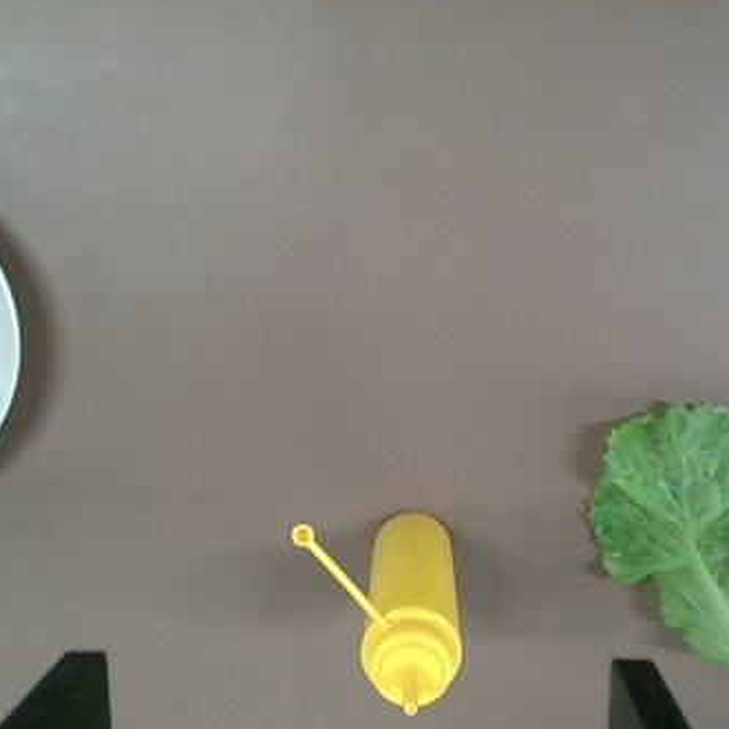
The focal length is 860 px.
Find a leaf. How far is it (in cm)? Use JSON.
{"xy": [685, 493], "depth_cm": 51.4}
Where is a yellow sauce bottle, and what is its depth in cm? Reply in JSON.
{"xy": [409, 650], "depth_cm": 38.8}
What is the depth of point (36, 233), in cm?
50.2
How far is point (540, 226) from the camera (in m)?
0.505
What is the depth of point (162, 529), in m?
0.533
